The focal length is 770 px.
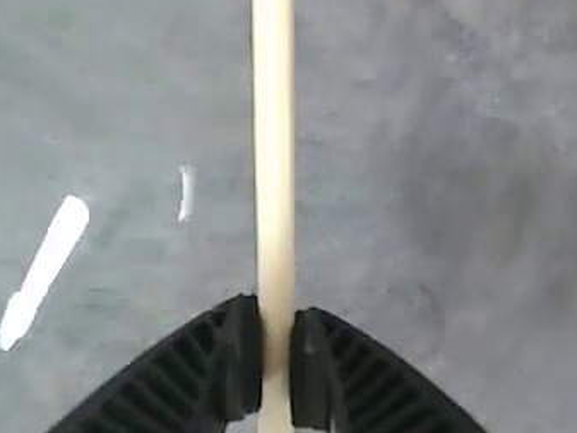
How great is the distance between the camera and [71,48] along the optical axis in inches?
6.59

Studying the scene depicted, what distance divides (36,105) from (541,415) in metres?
0.139

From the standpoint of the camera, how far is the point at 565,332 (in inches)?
7.24

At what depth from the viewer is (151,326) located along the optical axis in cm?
18.1

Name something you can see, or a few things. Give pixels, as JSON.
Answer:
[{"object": "single chopstick", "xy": [273, 47]}]

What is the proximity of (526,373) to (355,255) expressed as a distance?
0.171 feet

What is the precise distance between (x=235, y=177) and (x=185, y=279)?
0.026m

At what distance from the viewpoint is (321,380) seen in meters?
0.117

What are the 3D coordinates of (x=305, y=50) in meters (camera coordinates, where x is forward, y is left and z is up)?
(0.168, -0.004, 0.036)

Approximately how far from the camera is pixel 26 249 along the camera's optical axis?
0.176m

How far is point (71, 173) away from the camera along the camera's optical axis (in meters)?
0.173

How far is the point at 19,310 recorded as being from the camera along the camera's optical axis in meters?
0.179

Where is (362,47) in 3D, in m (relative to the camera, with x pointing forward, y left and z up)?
(0.168, -0.016, 0.037)

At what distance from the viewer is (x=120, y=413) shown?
103 millimetres

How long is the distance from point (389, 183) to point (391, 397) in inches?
2.98
